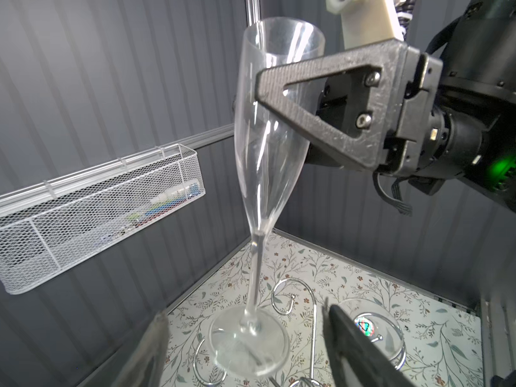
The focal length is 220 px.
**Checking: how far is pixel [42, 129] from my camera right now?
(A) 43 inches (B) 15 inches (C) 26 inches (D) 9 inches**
(B) 15 inches

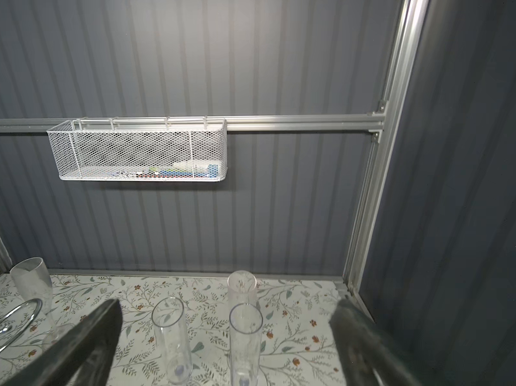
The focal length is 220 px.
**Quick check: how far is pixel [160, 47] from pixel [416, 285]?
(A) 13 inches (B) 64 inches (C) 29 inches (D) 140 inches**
(C) 29 inches

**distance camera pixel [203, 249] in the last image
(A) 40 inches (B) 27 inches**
(B) 27 inches

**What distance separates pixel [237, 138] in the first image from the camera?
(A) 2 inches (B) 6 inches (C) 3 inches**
(B) 6 inches

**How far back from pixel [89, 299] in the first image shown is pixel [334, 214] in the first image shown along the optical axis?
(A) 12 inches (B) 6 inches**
(A) 12 inches

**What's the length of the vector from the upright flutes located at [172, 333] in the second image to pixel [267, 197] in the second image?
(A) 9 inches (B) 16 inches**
(B) 16 inches

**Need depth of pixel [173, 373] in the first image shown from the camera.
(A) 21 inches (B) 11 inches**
(A) 21 inches

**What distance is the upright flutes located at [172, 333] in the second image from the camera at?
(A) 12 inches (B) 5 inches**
(A) 12 inches

